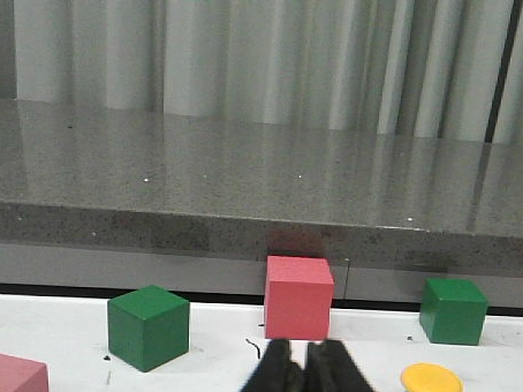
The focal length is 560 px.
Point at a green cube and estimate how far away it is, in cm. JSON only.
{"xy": [148, 317], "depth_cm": 44.8}
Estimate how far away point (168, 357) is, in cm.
47.7
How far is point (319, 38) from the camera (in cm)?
113.0
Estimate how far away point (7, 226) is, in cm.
54.3
